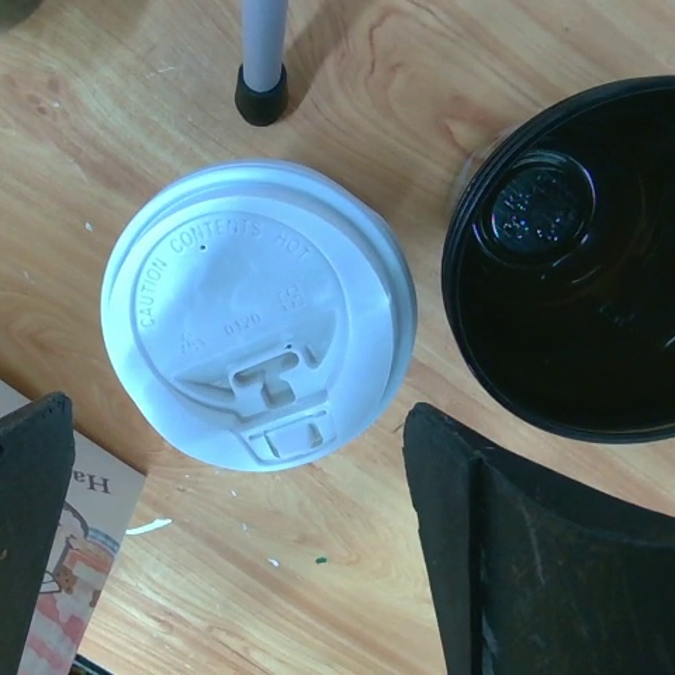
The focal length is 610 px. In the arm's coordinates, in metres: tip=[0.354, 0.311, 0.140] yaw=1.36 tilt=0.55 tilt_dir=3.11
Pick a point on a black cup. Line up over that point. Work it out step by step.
Black cup: pixel (650, 266)
Spot straight below the gripper: (249, 373)
Error right in the picture: about 0.127 m
Error up in the picture: about 0.020 m
Picture right, in the arm's axes = (cos(yaw), sin(yaw)) = (cos(1.36), sin(1.36)) = (0.209, 0.978)
Picture up, in the arm's axes = (-sin(yaw), cos(yaw)) = (-0.978, 0.209)
Move = error right * picture right + error up * picture up = 0.127 * (0.209, 0.978) + 0.020 * (-0.978, 0.209) = (0.007, 0.128) m
Goal = tip + move = (0.354, 0.311) + (0.007, 0.128) = (0.361, 0.439) m
Length of the move = sqrt(0.007^2 + 0.128^2) = 0.128 m
Lined up to begin with (within 0.02 m)? 0.128 >= 0.02, so no
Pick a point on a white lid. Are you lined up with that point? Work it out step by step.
White lid: pixel (260, 294)
Spot straight below the gripper: (249, 373)
Error right in the picture: about 0.003 m
Error up in the picture: about 0.022 m
Picture right, in the arm's axes = (cos(yaw), sin(yaw)) = (cos(1.36), sin(1.36)) = (0.209, 0.978)
Picture up, in the arm's axes = (-sin(yaw), cos(yaw)) = (-0.978, 0.209)
Move = error right * picture right + error up * picture up = 0.003 * (0.209, 0.978) + 0.022 * (-0.978, 0.209) = (-0.021, 0.008) m
Goal = tip + move = (0.354, 0.311) + (-0.021, 0.008) = (0.333, 0.319) m
Length of the move = sqrt((-0.021)^2 + 0.008^2) = 0.022 m
Lined up (within 0.02 m)? 0.022 >= 0.02, so no
